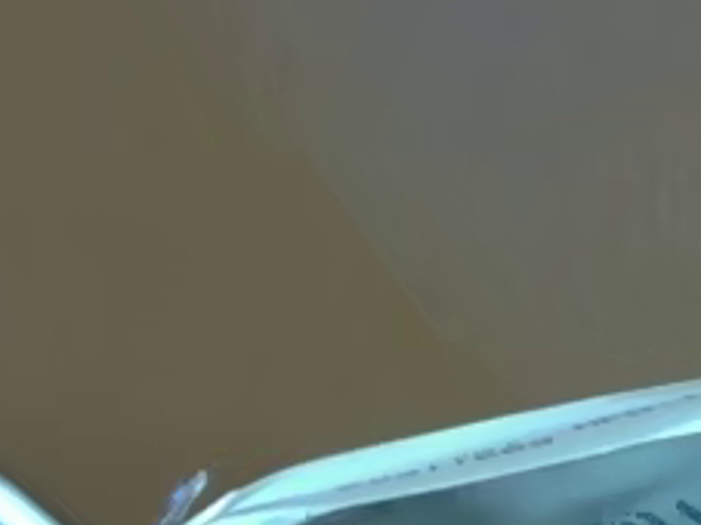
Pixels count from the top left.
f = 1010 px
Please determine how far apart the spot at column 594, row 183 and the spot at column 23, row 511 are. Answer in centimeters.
12 cm
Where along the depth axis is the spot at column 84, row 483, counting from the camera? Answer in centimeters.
28 cm
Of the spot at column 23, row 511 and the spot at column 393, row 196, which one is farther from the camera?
the spot at column 393, row 196
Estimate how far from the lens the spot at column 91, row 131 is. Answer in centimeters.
22 cm
